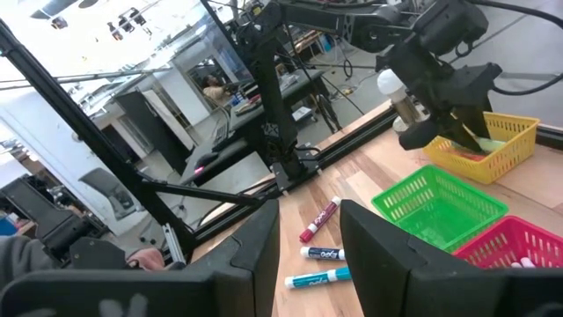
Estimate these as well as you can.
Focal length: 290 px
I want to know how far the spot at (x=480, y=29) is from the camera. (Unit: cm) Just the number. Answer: 37.3
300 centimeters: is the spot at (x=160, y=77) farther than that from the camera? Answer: Yes
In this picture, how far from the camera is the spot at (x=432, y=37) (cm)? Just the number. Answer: 39.5
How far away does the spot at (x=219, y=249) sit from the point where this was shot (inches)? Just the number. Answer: 2.7
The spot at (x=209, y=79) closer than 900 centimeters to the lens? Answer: Yes
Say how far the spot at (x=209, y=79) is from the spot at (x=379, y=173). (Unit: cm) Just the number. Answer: 403.0
